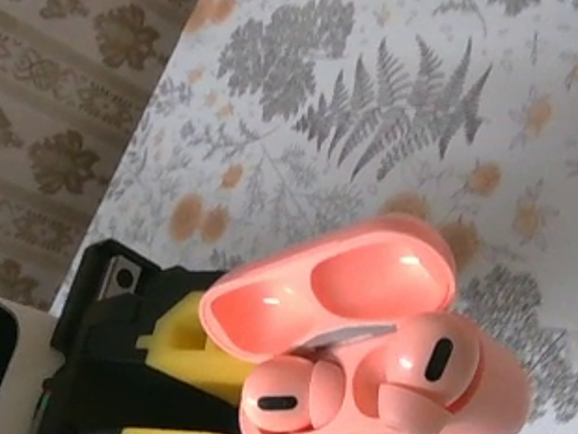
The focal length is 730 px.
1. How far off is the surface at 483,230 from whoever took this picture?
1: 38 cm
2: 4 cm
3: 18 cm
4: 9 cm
1
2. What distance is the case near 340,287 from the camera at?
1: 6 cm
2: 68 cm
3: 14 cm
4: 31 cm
3
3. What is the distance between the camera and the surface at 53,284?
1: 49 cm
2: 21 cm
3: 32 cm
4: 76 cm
4
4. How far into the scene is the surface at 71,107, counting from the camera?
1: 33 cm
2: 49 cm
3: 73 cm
3
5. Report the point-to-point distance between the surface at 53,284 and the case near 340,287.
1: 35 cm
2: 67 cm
2
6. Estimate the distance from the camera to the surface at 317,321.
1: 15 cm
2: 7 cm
1
